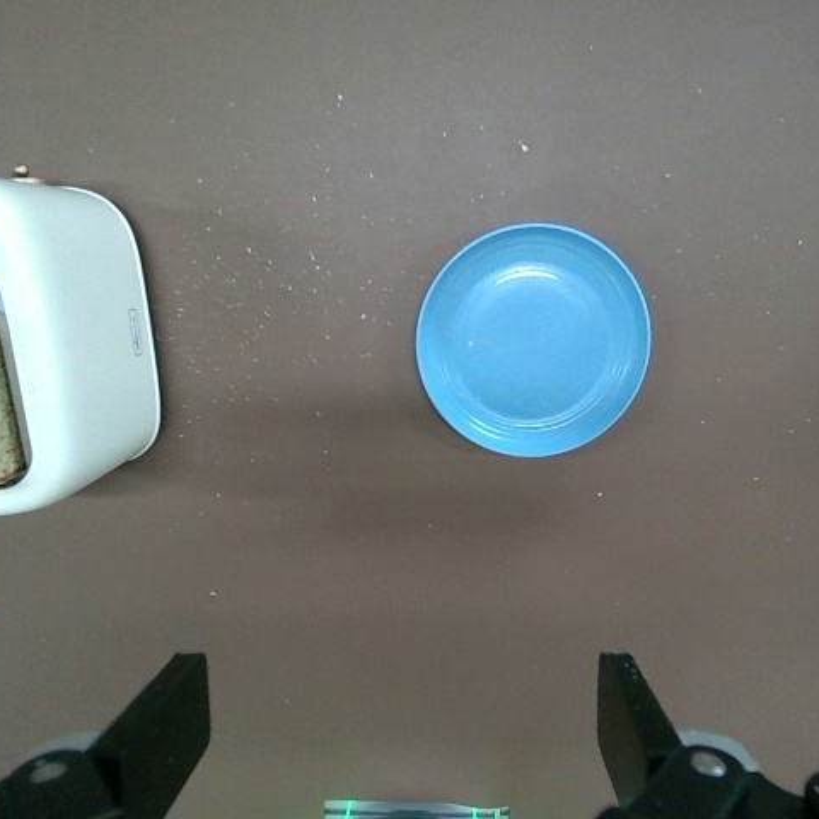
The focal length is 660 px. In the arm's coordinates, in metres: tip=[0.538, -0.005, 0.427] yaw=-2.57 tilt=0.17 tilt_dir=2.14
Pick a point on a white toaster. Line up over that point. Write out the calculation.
White toaster: pixel (75, 340)
Where the gripper would land: (435, 363)
Offset right in the image ≈ -0.241 m
Offset up in the image ≈ 0.043 m
Image right, in the arm's axes = (cos(yaw), sin(yaw)) = (cos(-2.57), sin(-2.57)) = (-0.841, -0.541)
Image up, in the arm's axes = (-sin(yaw), cos(yaw)) = (0.541, -0.841)
Move = offset right * image right + offset up * image up = -0.241 * (-0.841, -0.541) + 0.043 * (0.541, -0.841) = (0.226, 0.094) m
Goal = tip + move = (0.538, -0.005) + (0.226, 0.094) = (0.764, 0.089) m
Length of the move = sqrt(0.226^2 + 0.094^2) = 0.245 m
Lined up to begin with (within 0.02 m)? 0.245 >= 0.02, so no
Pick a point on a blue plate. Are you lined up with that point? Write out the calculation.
Blue plate: pixel (534, 336)
Where the gripper would land: (435, 363)
Offset right in the image ≈ 0.087 m
Offset up in the image ≈ 0.020 m
Image right, in the arm's axes = (cos(yaw), sin(yaw)) = (cos(-2.57), sin(-2.57)) = (-0.841, -0.541)
Image up, in the arm's axes = (-sin(yaw), cos(yaw)) = (0.541, -0.841)
Move = offset right * image right + offset up * image up = 0.087 * (-0.841, -0.541) + 0.020 * (0.541, -0.841) = (-0.062, -0.064) m
Goal = tip + move = (0.538, -0.005) + (-0.062, -0.064) = (0.476, -0.069) m
Length of the move = sqrt((-0.062)^2 + (-0.064)^2) = 0.089 m
Lined up (within 0.02 m)? 0.089 >= 0.02, so no
